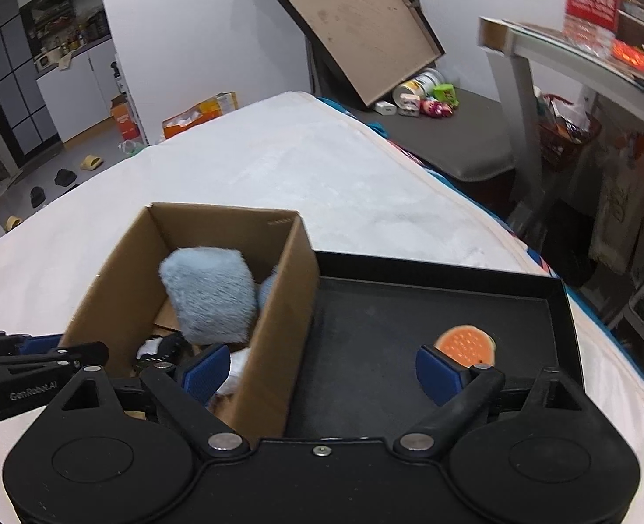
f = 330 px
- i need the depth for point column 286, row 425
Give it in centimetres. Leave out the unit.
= 23.1
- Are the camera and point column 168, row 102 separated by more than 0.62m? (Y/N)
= Y
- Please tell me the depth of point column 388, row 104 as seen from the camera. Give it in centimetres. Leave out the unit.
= 64.5
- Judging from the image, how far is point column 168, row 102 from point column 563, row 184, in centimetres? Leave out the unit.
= 157.4
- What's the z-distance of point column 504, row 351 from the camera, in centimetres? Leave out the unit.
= 25.1
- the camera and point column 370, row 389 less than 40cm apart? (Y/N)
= Y
